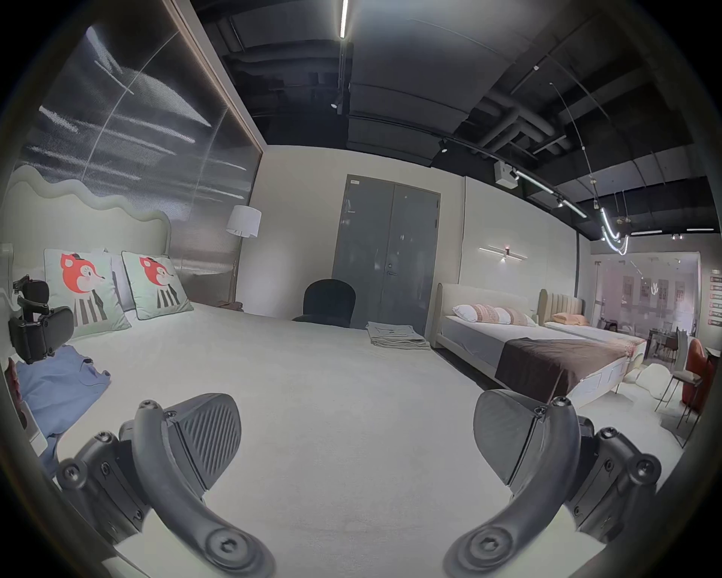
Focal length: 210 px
**What's the distance to the spot at pixel <267, 434> from the camera position, in m? Format: JSON**
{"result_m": 0.320}

**In the actual world, the spot at pixel <235, 274> is how far from the spot at pixel <507, 154>, in m? Format: JSON**
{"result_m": 5.139}

**Estimate how far from the lens the spot at pixel <526, 379> is. (in m) Format: JSON**
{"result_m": 1.140}

**the depth at the spot at pixel <235, 274>, in m? Format: JSON**
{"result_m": 2.608}

**Need depth of the spot at pixel <436, 183> from the camera. (in m) Format: JSON**
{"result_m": 2.938}

